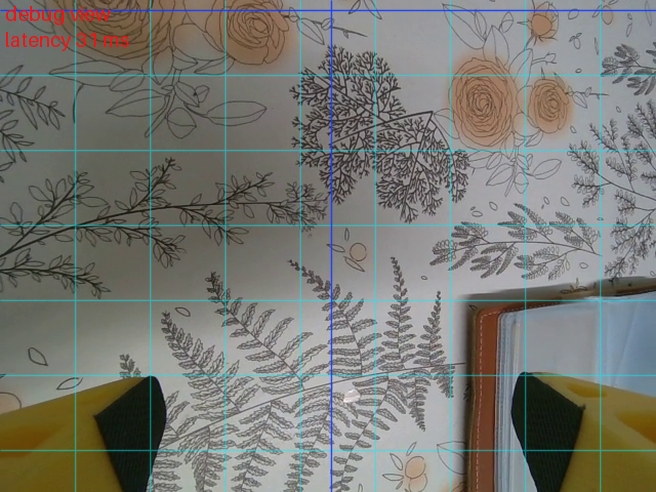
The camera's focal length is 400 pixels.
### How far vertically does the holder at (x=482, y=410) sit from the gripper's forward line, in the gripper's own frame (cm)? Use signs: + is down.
7.1

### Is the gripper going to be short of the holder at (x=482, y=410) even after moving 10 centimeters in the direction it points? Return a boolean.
false

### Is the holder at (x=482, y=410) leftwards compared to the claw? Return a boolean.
false

